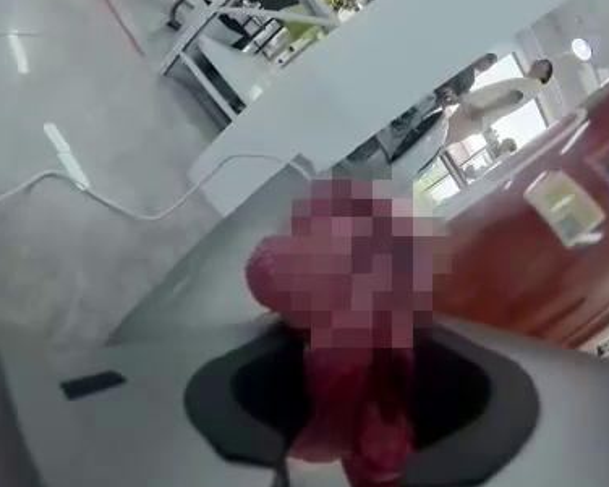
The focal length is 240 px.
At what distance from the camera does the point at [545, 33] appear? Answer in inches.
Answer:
92.1 in.
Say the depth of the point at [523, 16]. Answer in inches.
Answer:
10.7 in.
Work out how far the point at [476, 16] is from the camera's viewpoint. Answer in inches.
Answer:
12.6 in.
